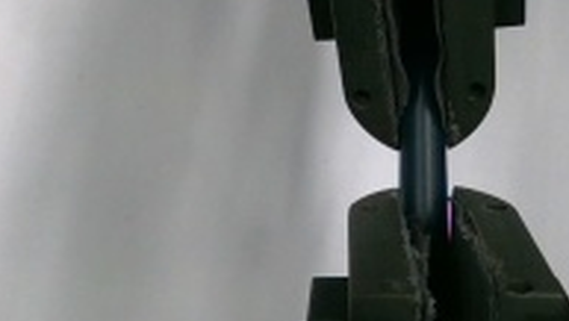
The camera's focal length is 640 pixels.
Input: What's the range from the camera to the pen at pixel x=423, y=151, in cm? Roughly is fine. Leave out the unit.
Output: 9
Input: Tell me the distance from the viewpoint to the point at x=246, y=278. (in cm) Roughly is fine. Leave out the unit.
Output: 19
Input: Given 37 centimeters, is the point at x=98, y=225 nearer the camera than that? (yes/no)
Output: yes
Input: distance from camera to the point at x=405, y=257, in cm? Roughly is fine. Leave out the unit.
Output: 8
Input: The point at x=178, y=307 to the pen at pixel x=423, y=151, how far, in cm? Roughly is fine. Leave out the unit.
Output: 12
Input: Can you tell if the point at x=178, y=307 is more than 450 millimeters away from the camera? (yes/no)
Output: no
